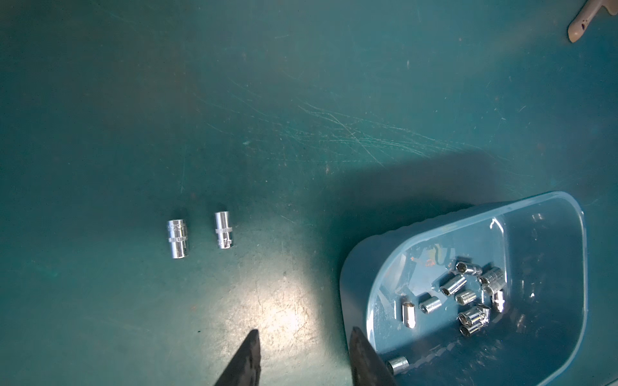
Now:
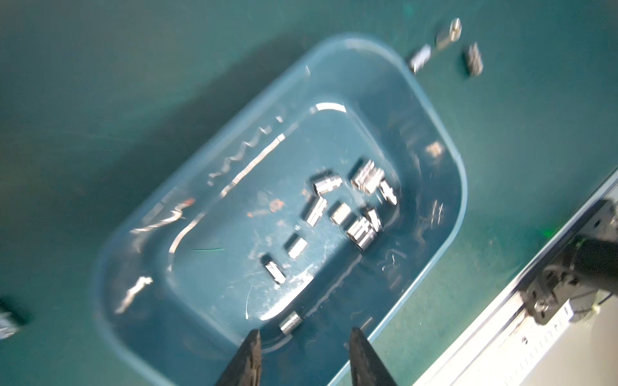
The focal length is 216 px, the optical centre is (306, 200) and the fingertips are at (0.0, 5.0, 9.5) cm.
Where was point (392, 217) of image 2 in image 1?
[493, 321]
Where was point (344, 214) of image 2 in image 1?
[466, 299]
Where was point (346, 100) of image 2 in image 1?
[505, 225]
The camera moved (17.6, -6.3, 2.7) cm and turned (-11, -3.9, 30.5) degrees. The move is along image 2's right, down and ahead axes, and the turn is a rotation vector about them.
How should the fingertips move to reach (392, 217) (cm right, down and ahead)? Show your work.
In image 1: (493, 321)
Lens distortion: small
With the camera's turn undone = (493, 321) rotated by (11, 3.9, -30.5) degrees = (538, 165)
Disparity in x = 538 − 392 = 146 px
Pixels from centre = 538 − 306 = 232 px
Depth = (focal length × move right − pixels from centre × move ahead) ÷ disparity = (216 × 17.6 − 232 × 2.7) ÷ 146 = (3801.6 − 626.4) ÷ 146 = 3175.2 ÷ 146 = 21.7 cm
Right of the camera = (x − centre x) × depth ÷ focal length = (392 − 306) × 21.7 ÷ 216 = 8.6 cm
Down from the camera = (y − centre y) × depth ÷ focal length = (217 − 200) × 21.7 ÷ 216 = 1.7 cm
Offset = (right, down, depth) − fingertips = (8.6, 1.7, 21.7) − (0.0, 5.0, 9.5) = (8.6, -3.3, 12.2) cm
Between the fingers? no
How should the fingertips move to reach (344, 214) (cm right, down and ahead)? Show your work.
In image 1: (466, 299)
Lens distortion: small
With the camera's turn undone = (466, 299) rotated by (11, 3.9, -30.5) degrees = (503, 160)
Disparity in x = 503 − 344 = 159 px
Pixels from centre = 503 − 306 = 197 px
Depth = (focal length × move right − pixels from centre × move ahead) ÷ disparity = (216 × 17.6 − 197 × 2.7) ÷ 159 = (3801.6 − 531.9) ÷ 159 = 3269.7 ÷ 159 = 20.6 cm
Right of the camera ≈ 3.7 cm
Down from the camera ≈ 1.2 cm
Offset = (right, down, depth) − fingertips = (3.7, 1.2, 20.6) − (0.0, 5.0, 9.5) = (3.7, -3.8, 11.1) cm
Between the fingers? no
